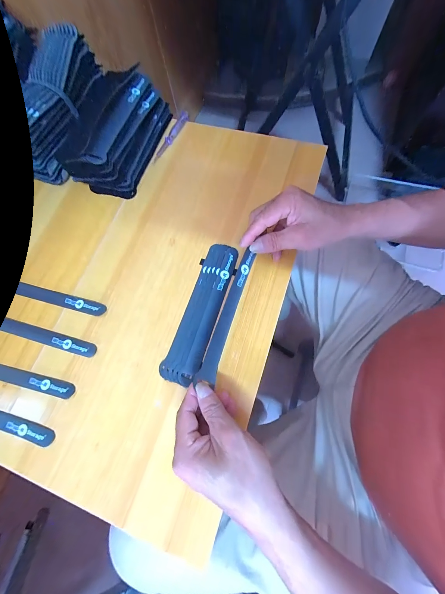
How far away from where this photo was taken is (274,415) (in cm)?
72.9

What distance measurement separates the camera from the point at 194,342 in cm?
31.9

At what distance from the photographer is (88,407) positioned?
0.308m

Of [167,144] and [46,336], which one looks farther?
[167,144]

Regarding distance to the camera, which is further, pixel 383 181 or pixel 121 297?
pixel 383 181

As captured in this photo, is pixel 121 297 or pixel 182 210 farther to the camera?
pixel 182 210

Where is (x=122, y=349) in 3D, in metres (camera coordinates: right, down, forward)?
(-0.137, 0.072, 0.326)

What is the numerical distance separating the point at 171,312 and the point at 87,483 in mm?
223

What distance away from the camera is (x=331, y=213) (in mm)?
278

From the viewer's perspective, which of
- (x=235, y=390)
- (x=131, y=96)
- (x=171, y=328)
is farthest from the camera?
(x=131, y=96)

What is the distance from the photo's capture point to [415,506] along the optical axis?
0.222 metres

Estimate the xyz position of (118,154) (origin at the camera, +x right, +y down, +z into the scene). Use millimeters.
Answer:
(-158, -217, 363)

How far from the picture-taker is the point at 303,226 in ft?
0.905

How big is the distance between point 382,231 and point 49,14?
0.892m

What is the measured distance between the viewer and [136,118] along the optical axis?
0.388 m

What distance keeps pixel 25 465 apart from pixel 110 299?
0.225 metres

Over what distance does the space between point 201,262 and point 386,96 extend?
780 millimetres

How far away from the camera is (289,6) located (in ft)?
1.738

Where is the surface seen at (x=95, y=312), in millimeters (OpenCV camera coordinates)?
(-184, 22, 343)

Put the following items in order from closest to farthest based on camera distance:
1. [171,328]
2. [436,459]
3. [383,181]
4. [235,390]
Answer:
[436,459] < [235,390] < [171,328] < [383,181]

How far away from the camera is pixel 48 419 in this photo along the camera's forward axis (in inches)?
12.11

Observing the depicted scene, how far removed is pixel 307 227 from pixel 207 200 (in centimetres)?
21.7

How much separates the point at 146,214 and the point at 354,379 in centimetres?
41.5
